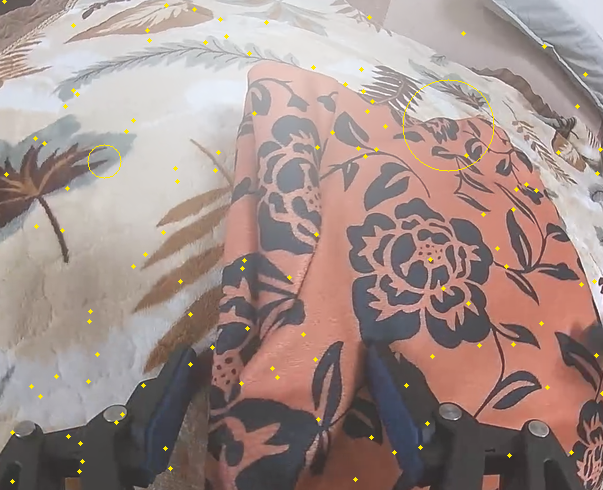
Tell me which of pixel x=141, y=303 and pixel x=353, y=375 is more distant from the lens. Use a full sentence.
Of pixel x=141, y=303 and pixel x=353, y=375, the one with the larger depth is pixel x=141, y=303.

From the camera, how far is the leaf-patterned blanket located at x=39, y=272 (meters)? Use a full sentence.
In this image, the depth of the leaf-patterned blanket located at x=39, y=272 is roughly 0.112 meters.

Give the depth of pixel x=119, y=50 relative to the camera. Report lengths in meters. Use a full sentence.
The z-distance from the camera to pixel x=119, y=50 is 0.233 meters.

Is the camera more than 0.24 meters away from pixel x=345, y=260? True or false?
false

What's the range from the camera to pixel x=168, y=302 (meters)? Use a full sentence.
Seen from the camera, pixel x=168, y=302 lies at a depth of 0.127 meters.

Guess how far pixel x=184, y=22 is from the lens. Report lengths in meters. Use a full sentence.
In this image, the depth of pixel x=184, y=22 is roughly 0.283 meters.

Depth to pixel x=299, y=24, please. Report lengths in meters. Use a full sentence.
Relative to the camera, pixel x=299, y=24 sits at a depth of 0.359 meters.

